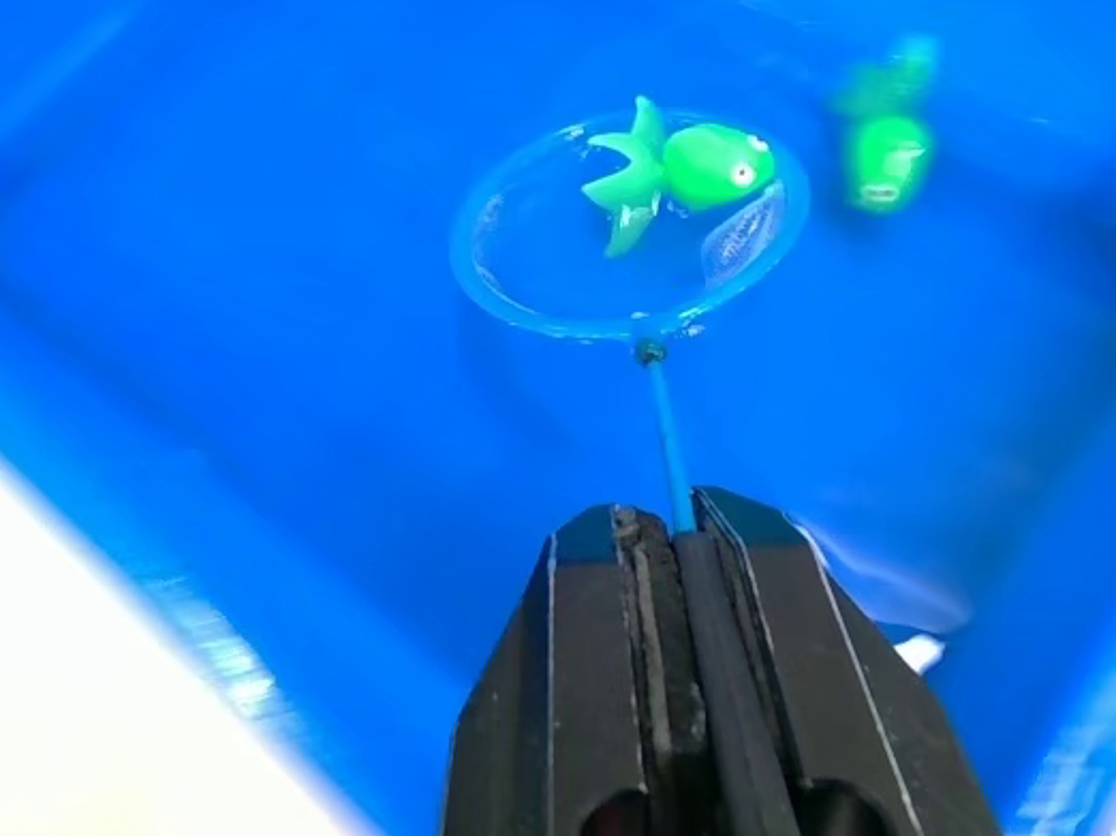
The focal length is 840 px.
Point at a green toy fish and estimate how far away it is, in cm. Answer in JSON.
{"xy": [710, 163], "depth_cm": 16.7}
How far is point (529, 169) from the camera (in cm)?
19.0
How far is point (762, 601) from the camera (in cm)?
6.9
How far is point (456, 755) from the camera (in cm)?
6.0
